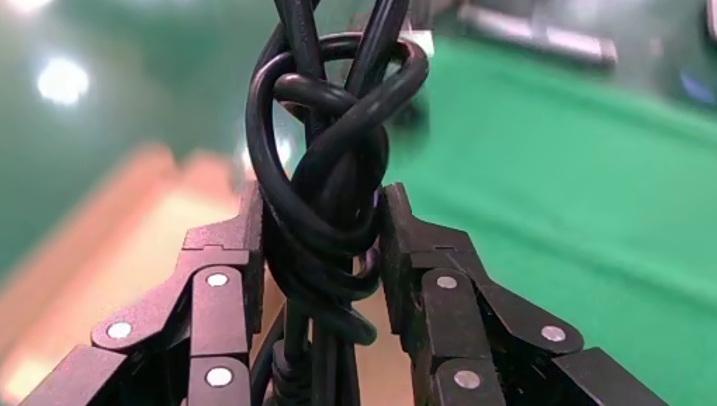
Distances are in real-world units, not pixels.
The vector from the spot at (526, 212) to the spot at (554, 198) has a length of 1.6 inches.
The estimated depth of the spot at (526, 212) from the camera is 27.0 inches.
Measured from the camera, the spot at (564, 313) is 23.9 inches away.
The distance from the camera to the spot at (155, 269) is 23.0 inches.
